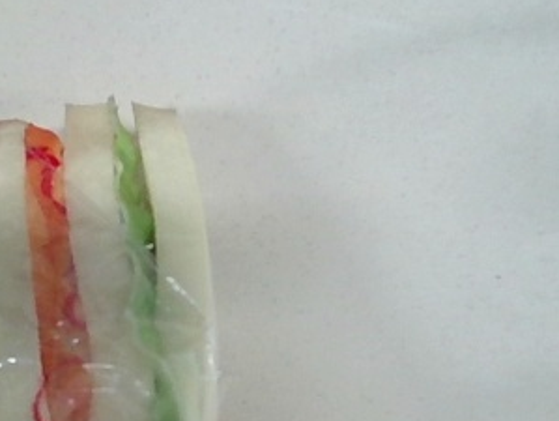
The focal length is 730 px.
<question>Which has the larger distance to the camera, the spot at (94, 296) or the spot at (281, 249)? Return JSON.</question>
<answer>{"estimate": "spot at (281, 249)"}</answer>
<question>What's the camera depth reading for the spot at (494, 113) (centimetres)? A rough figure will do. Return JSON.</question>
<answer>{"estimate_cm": 22}</answer>
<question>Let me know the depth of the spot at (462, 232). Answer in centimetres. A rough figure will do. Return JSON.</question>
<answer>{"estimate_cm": 23}</answer>
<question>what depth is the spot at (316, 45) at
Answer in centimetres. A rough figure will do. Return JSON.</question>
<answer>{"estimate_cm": 22}</answer>
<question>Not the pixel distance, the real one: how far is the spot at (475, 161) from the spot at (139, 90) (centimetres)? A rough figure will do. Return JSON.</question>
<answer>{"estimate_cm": 10}</answer>
